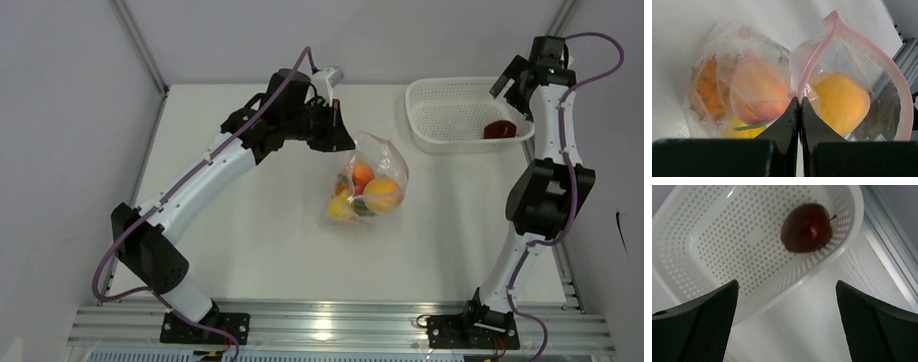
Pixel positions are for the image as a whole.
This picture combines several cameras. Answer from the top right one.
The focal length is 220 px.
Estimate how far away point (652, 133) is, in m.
0.324
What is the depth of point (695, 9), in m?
0.369
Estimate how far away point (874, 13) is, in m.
0.615
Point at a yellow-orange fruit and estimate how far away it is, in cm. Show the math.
Pixel: (842, 102)
Edges: (819, 82), (861, 121)
Apparent size = sqrt((861 - 819)^2 + (121 - 82)^2) = 57 px
True size ≈ 6.5 cm
Distance from the camera = focal length * true size / apparent size = 220 * 6.5 / 57 = 25.1 cm
